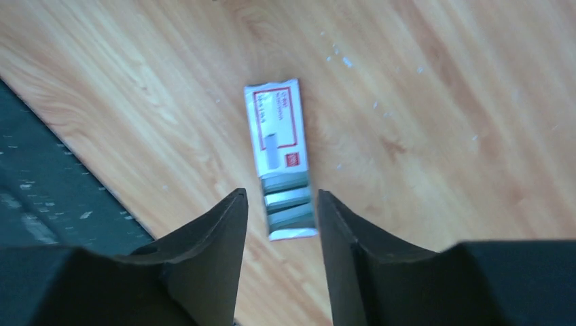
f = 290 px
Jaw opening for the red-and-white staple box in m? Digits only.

0.039

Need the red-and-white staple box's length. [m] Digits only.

0.122

